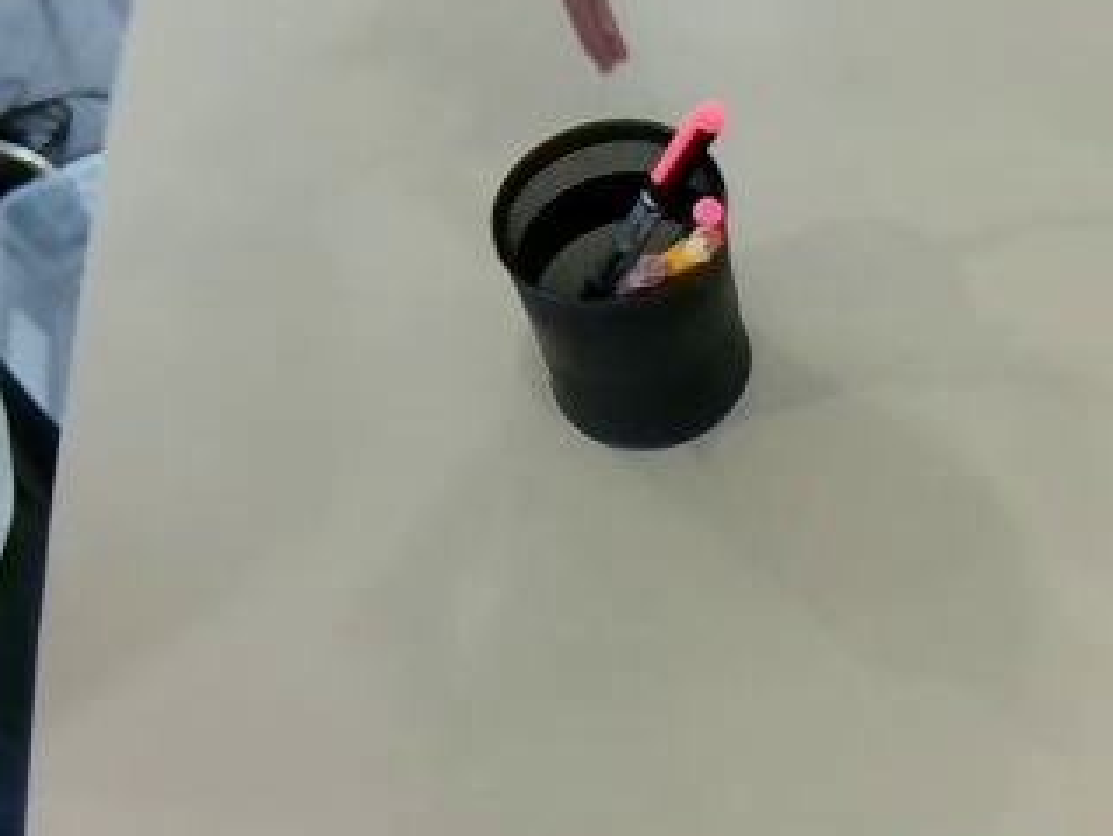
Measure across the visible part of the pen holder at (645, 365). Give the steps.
Physical size: about 12.7 cm
Opposite edges: (568, 131), (690, 440)
Size in pixels = sqrt((690 - 568)^2 + (440 - 131)^2) = 332 px
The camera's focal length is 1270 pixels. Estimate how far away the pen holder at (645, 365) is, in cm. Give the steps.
Distance from the camera = focal length * physical size / size in pixels = 1270 * 12.7 / 332 = 48.6 cm
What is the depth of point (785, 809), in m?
0.43
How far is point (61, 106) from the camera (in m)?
2.14
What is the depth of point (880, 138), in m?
0.54
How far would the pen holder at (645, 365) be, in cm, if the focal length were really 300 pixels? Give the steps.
Distance from the camera = focal length * physical size / size in pixels = 300 * 12.7 / 332 = 11.5 cm
